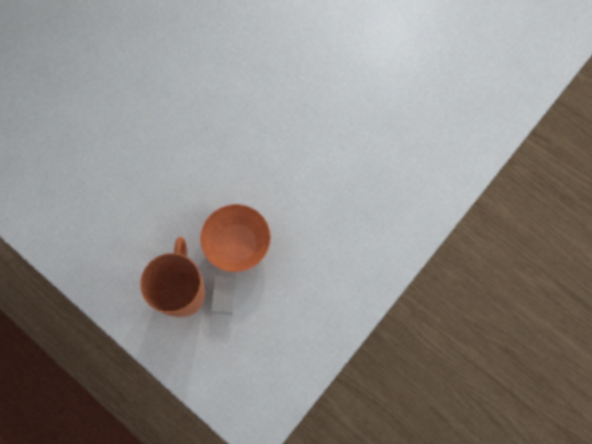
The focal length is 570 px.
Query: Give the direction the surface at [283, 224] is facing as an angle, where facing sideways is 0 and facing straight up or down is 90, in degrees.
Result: 90
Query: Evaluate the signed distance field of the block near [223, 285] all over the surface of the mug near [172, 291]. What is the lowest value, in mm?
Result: 14
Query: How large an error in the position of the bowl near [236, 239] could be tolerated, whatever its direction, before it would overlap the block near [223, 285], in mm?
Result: 10
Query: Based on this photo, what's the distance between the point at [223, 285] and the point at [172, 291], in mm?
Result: 84
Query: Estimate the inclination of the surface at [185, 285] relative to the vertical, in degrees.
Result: 90
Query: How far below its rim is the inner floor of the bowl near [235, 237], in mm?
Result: 33
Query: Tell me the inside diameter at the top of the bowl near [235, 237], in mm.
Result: 106
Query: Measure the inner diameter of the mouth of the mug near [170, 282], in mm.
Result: 82
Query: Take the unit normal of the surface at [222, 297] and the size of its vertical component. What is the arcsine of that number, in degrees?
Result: 90
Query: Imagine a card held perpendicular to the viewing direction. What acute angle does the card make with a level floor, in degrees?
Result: 17
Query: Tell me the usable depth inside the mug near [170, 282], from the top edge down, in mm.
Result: 98
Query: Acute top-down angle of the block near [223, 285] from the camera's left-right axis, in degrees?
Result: 86
